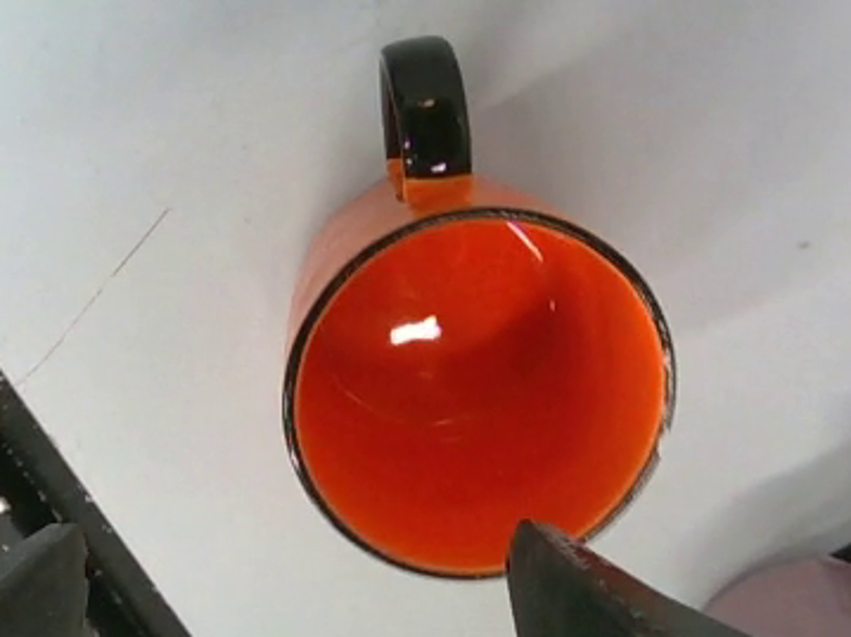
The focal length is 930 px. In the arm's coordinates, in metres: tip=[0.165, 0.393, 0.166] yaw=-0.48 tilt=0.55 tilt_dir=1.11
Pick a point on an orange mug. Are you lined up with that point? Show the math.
Orange mug: at (477, 387)
Where the gripper would land: (302, 419)
Offset right in the picture ~ 0.053 m
Offset up in the picture ~ -0.017 m, after correcting for the viewing angle (in raw pixels, the point is above the landing spot)
Picture right, in the arm's axes = (cos(yaw), sin(yaw)) = (cos(-0.48), sin(-0.48)) = (0.887, -0.462)
Picture up, in the arm's axes = (-sin(yaw), cos(yaw)) = (0.462, 0.887)
Move = offset right * picture right + offset up * picture up = 0.053 * (0.887, -0.462) + (-0.017) * (0.462, 0.887) = (0.039, -0.040) m
New position = tip + move = (0.165, 0.393) + (0.039, -0.040) = (0.204, 0.353) m
Length of the move = sqrt(0.039**2 + (-0.040)**2) = 0.056 m
Lined up (within 0.02 m)? 0.056 >= 0.02, so no
